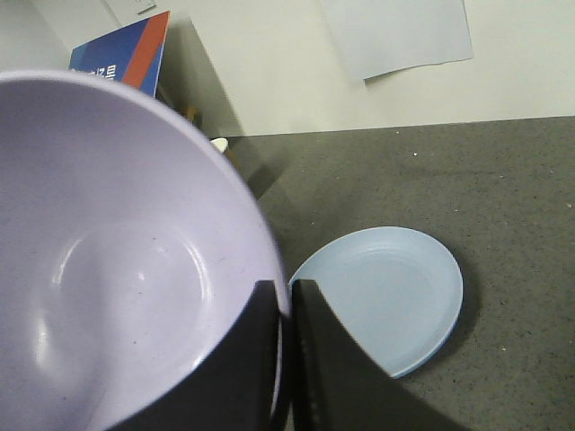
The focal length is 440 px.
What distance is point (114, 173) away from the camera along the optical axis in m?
0.15

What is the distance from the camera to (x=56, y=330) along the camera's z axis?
162 millimetres

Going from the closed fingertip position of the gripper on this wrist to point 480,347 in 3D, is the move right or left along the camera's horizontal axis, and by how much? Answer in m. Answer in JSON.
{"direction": "right", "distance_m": 0.185}

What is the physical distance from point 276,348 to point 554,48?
0.65 meters

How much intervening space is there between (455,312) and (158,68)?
0.73 meters

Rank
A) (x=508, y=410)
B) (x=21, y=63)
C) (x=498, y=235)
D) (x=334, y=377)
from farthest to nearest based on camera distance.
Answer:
(x=21, y=63) > (x=498, y=235) > (x=508, y=410) > (x=334, y=377)

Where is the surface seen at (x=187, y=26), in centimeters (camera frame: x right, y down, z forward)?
(-21.2, -36.7, 96.4)

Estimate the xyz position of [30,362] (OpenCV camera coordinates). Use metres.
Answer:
(-0.090, 0.059, 0.157)

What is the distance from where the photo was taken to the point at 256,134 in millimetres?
1084

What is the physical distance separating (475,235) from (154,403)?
0.54 meters

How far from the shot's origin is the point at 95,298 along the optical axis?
0.544ft

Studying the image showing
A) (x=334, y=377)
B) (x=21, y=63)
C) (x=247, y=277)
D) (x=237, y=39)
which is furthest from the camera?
(x=21, y=63)

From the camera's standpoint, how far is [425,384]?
0.42 metres

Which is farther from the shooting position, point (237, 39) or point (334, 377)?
point (237, 39)

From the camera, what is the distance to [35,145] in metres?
0.14

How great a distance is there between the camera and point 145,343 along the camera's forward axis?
0.16m

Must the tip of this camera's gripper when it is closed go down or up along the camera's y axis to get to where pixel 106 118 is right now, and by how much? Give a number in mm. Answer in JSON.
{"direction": "up", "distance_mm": 53}

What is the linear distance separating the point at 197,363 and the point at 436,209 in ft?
1.66

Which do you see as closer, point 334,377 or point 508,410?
point 334,377

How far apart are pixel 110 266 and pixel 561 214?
0.51 m

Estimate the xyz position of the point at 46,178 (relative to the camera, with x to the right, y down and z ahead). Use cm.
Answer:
(-8.1, -0.6, 15.1)

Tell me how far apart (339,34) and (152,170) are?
64.6 cm

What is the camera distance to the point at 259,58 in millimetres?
903

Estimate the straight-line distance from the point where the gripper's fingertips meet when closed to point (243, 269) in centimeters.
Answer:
3.2

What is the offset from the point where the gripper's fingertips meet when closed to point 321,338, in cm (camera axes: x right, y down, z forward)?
(0.7, -0.3, -3.4)

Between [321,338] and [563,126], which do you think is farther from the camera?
[563,126]

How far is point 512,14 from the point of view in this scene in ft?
1.92
